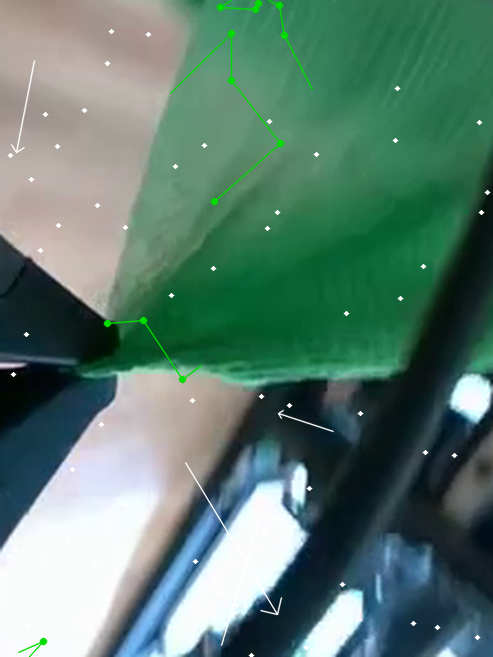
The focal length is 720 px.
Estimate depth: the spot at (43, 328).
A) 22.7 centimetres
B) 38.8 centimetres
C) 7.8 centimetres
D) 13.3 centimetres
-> C
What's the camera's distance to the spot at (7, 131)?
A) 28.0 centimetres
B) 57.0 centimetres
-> A
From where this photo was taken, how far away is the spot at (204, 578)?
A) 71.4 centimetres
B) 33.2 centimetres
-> A
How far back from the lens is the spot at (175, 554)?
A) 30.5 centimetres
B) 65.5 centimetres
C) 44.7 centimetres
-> B
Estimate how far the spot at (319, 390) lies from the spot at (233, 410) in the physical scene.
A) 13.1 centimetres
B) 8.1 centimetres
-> B
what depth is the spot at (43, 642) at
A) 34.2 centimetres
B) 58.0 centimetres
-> B
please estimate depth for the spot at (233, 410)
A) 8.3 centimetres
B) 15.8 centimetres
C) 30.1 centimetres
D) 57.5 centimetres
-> D
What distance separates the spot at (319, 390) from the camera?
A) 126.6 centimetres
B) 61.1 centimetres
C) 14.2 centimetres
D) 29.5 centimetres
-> B
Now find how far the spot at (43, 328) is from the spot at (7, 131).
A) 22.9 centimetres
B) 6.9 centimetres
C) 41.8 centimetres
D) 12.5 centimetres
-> A
